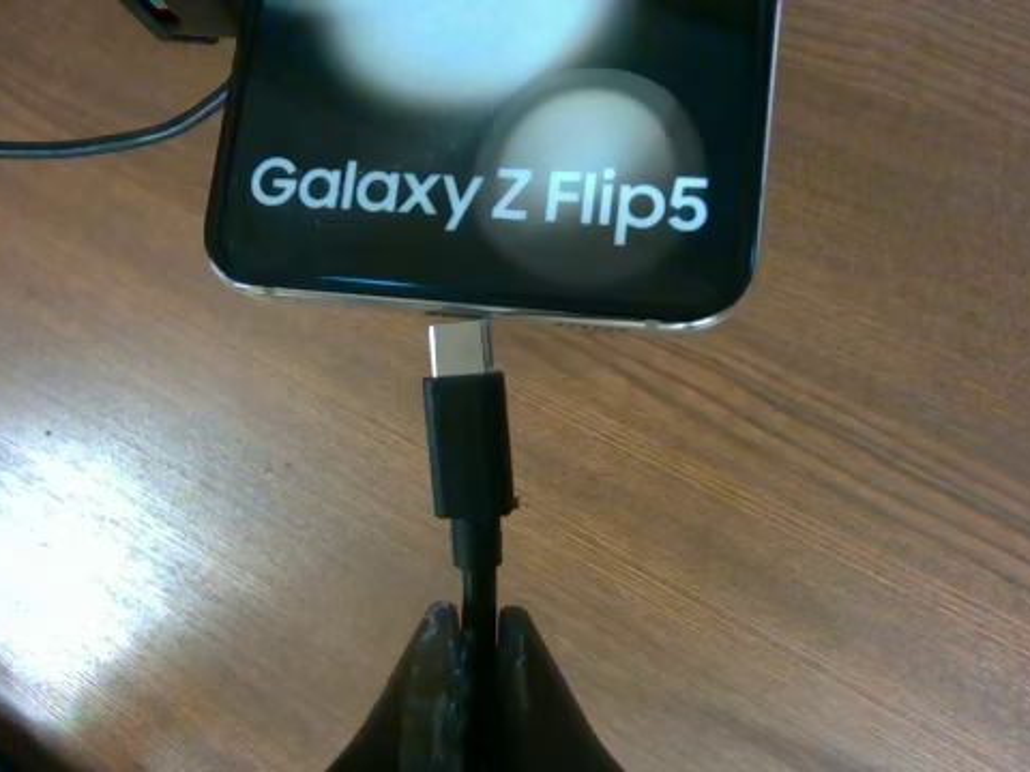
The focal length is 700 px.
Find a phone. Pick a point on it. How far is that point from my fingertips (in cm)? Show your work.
Where the fingertips would meet: at (485, 640), depth ≈ 9.5 cm
Phone: at (490, 153), depth ≈ 8.6 cm
Ahead = object depth - fingertip depth = 8.6 - 9.5 = -0.9 cm
Right of the fingertips ≈ 0.1 cm
Down from the fingertips ≈ -6.4 cm
Straight-line distance = sqrt(ahead^2 + right^2 + down^2) = sqrt((-0.9)^2 + 0.1^2 + (-6.4)^2) = 6.5 cm
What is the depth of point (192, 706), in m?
0.358
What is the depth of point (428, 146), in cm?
8.8
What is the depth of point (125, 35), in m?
0.417
